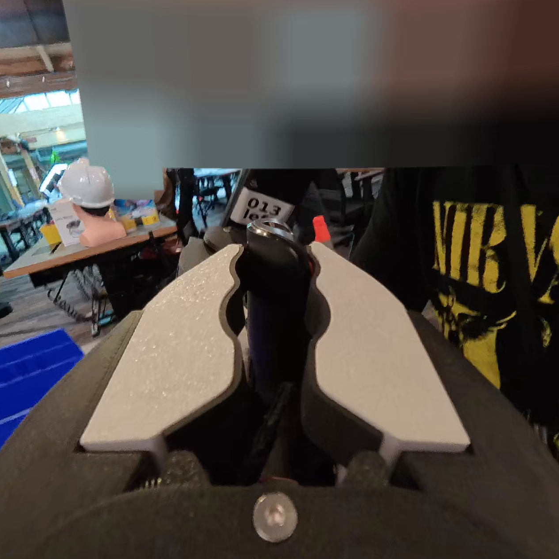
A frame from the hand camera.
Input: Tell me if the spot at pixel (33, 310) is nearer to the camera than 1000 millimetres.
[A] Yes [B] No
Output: B
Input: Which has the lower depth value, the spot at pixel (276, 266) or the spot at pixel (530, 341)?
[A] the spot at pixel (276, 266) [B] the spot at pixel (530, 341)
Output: A
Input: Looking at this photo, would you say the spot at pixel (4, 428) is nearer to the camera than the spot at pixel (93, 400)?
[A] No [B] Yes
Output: A
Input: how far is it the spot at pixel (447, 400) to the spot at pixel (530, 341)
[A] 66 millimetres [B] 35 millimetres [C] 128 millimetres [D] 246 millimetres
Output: D
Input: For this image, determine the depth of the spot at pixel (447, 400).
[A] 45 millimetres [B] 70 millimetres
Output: B
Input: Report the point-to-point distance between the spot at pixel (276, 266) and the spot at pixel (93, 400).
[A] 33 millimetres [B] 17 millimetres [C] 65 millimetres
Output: C
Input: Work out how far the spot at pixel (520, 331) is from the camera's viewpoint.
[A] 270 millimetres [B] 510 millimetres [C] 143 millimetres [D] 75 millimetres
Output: A
